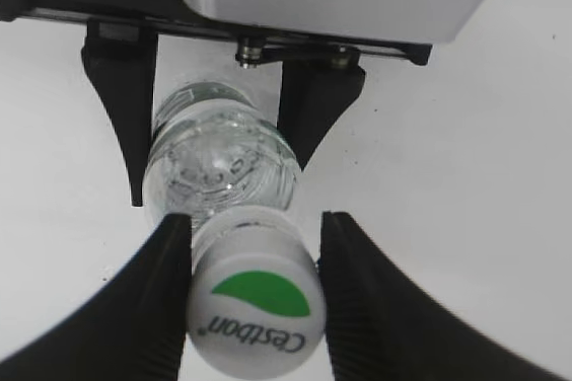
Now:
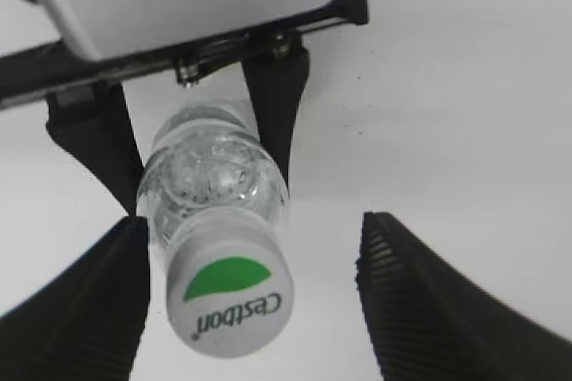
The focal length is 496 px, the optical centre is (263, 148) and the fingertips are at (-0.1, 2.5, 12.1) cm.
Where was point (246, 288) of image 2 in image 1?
[277, 314]
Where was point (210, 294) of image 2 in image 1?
[239, 300]
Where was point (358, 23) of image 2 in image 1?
[414, 62]
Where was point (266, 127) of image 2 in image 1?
[294, 131]
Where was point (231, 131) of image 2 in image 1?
[263, 124]
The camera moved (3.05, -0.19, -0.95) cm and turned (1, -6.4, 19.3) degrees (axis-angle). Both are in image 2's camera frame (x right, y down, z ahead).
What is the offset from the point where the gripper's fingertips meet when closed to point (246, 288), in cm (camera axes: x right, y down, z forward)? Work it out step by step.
In image 1: (277, 314)
Lens distortion: small
Corrected for the turn = (277, 314) rotated by (-1, 6.4, -19.3) degrees = (389, 303)
Disparity in x = 389 − 246 = 143 px
Pixels from centre = 389 − 263 = 126 px
Depth = (focal length × move right − pixels from centre × move ahead) / disparity = (496 × 3.05 − 126 × (-0.95)) / 143 = (1512.8 − (-119.7)) / 143 = 1632.5 / 143 = 11.4 cm
Right of the camera = (x − centre x) × depth / focal length = (246 − 263) × 11.4 / 496 = -0.4 cm
Down from the camera = (y − centre y) × depth / focal length = (288 − 148) × 11.4 / 496 = 3.2 cm
From the fingertips = (right, down, depth) − fingertips = (-0.4, 3.2, 11.4) − (-0.1, 2.5, 12.1) = (-0.3, 0.7, -0.7) cm
Between the fingers? yes
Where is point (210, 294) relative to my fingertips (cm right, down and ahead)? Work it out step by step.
In image 1: (239, 300)
Lens distortion: small
Corrected for the turn = (239, 300) rotated by (-1, 6.4, -19.3) degrees = (347, 300)
Disparity in x = 347 − 210 = 137 px
Pixels from centre = 347 − 263 = 84 px
Depth = (focal length × move right − pixels from centre × move ahead) / disparity = (496 × 3.05 − 84 × (-0.95)) / 137 = (1512.8 − (-79.8)) / 137 = 1592.6 / 137 = 11.6 cm
Right of the camera = (x − centre x) × depth / focal length = (210 − 263) × 11.6 / 496 = -1.2 cm
Down from the camera = (y − centre y) × depth / focal length = (294 − 148) × 11.6 / 496 = 3.4 cm
From the fingertips = (right, down, depth) − fingertips = (-1.2, 3.4, 11.6) − (-0.1, 2.5, 12.1) = (-1.1, 0.9, -0.5) cm
Between the fingers? yes
